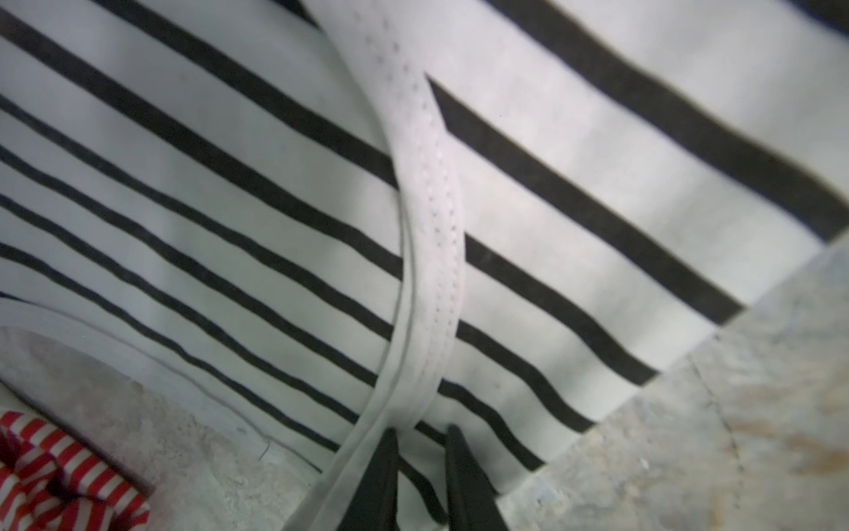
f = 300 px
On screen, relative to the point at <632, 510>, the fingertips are higher.
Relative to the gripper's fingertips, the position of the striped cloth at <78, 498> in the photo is lower.
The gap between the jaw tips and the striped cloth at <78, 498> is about 0.171 meters.
